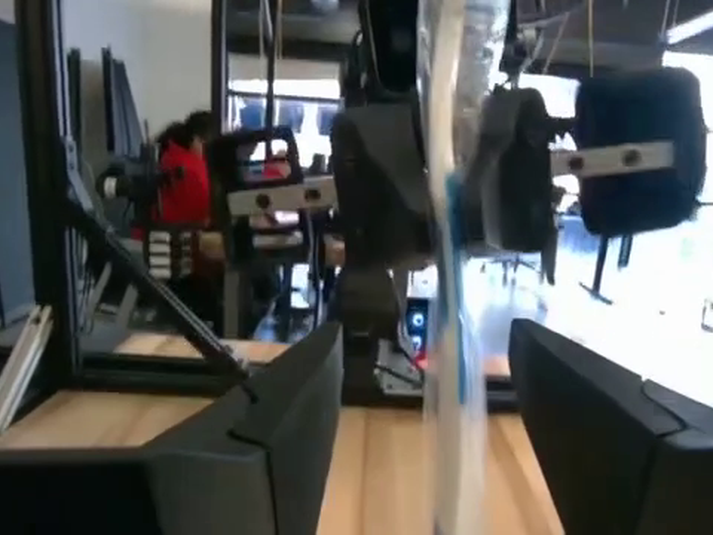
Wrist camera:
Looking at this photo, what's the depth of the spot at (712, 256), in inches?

About 139.9 inches

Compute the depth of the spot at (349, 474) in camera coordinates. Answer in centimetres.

About 47.0 centimetres

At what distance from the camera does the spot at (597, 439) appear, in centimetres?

About 7.0 centimetres

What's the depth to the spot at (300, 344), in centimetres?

About 9.1 centimetres

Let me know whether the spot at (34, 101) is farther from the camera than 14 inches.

Yep

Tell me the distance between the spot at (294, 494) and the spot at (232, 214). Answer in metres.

About 0.145 metres

